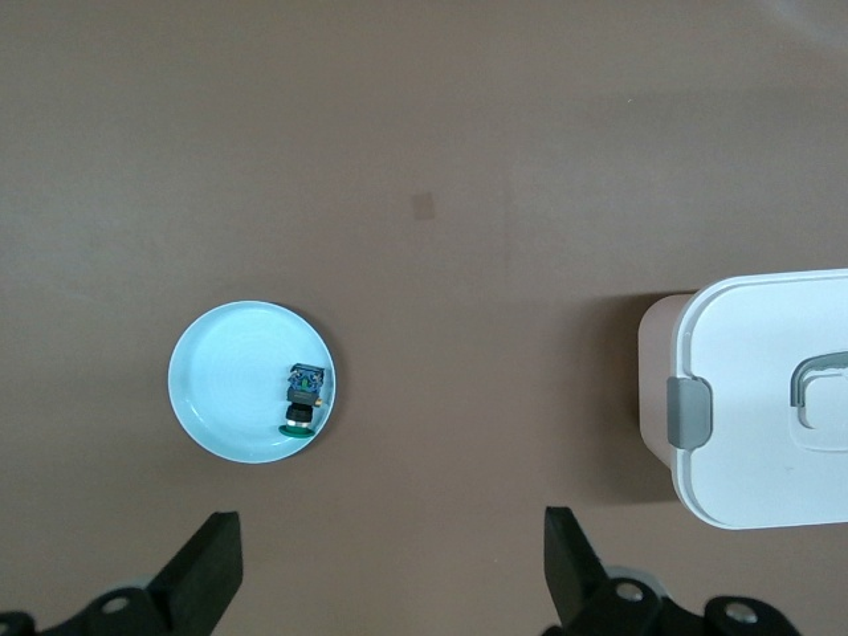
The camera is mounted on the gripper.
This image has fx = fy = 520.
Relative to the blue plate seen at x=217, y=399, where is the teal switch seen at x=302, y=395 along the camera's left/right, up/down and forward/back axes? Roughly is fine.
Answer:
Right: 104 mm, then up: 8 mm, then back: 24 mm.
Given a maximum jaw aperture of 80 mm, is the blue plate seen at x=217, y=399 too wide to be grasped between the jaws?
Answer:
Yes.
